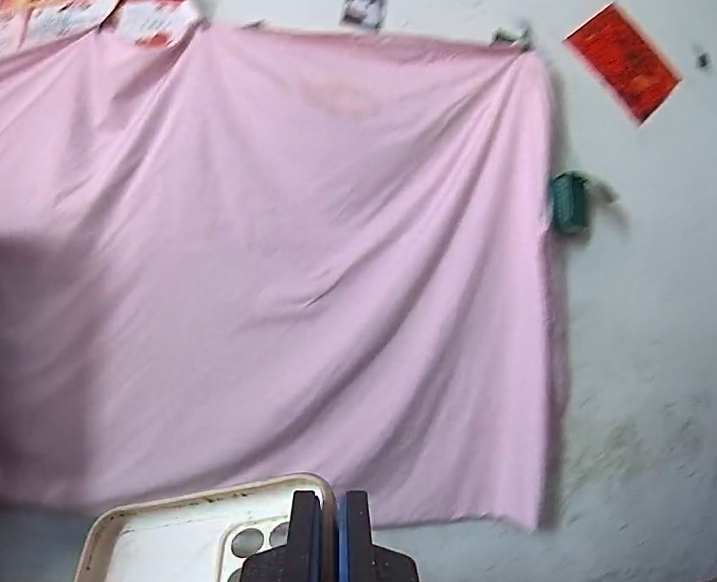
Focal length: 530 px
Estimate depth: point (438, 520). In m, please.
Roughly 1.110 m.
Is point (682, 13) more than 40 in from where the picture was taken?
Yes.
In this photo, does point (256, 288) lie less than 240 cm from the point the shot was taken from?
Yes.
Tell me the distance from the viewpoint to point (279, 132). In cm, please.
Roughly 112.0 cm.
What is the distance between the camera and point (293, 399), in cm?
Roughly 103.9 cm.
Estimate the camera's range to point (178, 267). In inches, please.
Roughly 41.6 in.
